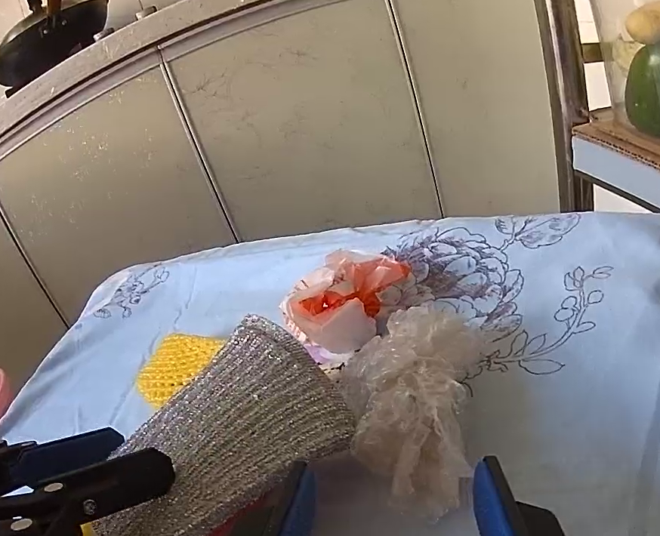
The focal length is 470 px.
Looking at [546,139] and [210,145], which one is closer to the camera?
[210,145]

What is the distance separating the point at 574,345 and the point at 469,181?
77.4 centimetres

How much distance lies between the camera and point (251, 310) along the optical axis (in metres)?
0.341

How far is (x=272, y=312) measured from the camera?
12.89 inches

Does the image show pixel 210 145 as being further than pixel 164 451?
Yes

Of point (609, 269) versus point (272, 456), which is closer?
point (272, 456)

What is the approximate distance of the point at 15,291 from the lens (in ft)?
2.613

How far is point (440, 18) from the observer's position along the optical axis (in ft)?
2.535

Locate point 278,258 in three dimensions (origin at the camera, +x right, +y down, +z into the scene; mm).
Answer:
(-42, -8, 375)

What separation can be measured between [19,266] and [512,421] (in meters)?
0.926

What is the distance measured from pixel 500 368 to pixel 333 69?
703mm

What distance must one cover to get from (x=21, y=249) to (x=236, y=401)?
825mm

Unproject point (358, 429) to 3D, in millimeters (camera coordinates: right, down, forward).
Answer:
(11, 64, 178)

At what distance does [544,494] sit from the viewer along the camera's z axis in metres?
0.148

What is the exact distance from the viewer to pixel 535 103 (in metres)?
0.881

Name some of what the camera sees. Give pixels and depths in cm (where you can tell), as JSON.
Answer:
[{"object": "metal shelf rack", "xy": [544, 28], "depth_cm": 36.5}, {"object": "crumpled clear plastic wad", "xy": [415, 405]}, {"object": "orange-and-white plastic bag", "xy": [347, 300], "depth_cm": 25.2}]

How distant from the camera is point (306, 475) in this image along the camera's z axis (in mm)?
111

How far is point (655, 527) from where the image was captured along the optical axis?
11.5cm
